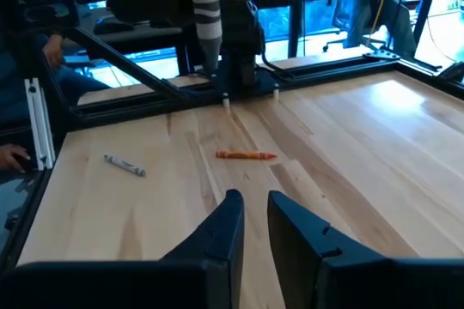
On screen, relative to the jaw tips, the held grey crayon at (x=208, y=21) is higher.
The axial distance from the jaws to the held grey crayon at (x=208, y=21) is 0.6 centimeters.
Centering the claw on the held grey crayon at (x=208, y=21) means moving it 1.9 centimeters to the left and 6.5 centimeters up.
